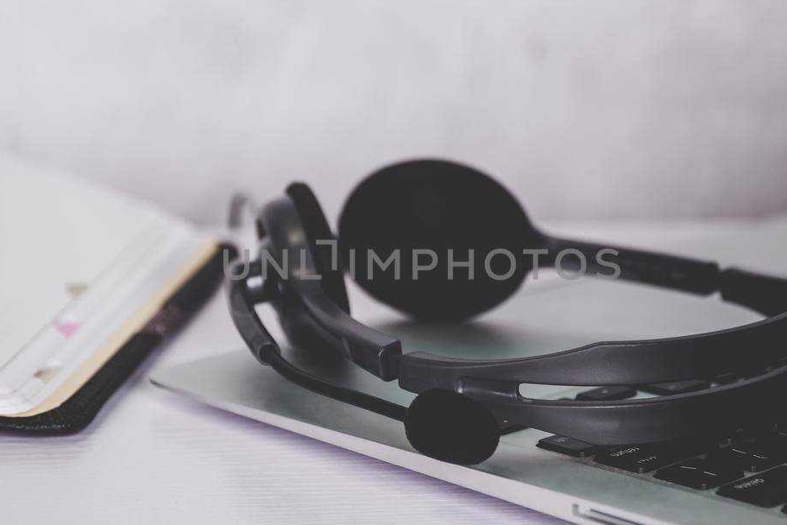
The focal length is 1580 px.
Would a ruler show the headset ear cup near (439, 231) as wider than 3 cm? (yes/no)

Yes.

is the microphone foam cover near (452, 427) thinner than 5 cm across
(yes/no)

Yes.

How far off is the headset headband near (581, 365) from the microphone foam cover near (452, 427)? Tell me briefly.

Somewhere around 3.6 cm.

